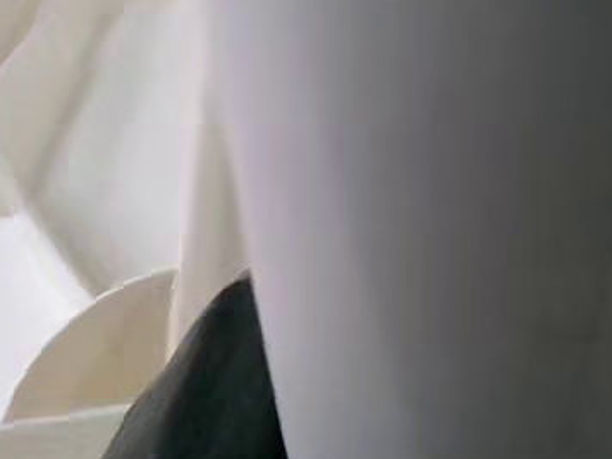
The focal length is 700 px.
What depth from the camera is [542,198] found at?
45 millimetres

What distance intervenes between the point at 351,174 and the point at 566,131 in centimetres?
1.5

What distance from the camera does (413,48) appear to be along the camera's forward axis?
4.2 centimetres

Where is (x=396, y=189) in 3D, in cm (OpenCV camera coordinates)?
(0.6, -0.3, 4.8)

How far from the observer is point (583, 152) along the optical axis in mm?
42

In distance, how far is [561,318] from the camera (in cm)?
4.9

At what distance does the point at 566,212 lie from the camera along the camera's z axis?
0.045 meters

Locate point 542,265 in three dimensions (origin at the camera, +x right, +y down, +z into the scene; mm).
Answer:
(17, 3, 47)

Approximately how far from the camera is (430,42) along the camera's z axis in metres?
0.042

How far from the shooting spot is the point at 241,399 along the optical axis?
0.063 meters

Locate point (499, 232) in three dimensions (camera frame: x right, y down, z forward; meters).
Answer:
(0.013, 0.000, 0.047)

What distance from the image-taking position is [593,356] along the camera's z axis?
0.166 feet

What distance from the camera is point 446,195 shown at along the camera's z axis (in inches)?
1.84
